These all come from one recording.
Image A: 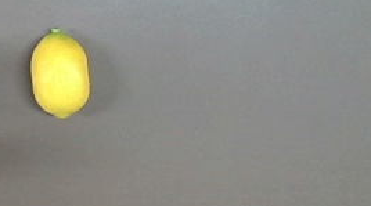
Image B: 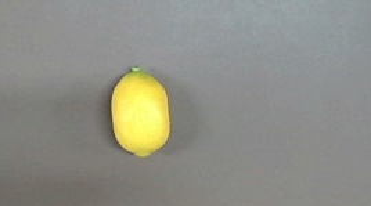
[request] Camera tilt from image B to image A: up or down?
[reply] down
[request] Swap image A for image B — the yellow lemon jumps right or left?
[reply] right
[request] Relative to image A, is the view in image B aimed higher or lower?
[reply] higher
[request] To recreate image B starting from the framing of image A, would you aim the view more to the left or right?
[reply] left
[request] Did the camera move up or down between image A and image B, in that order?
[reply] up
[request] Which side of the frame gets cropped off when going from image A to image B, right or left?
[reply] right
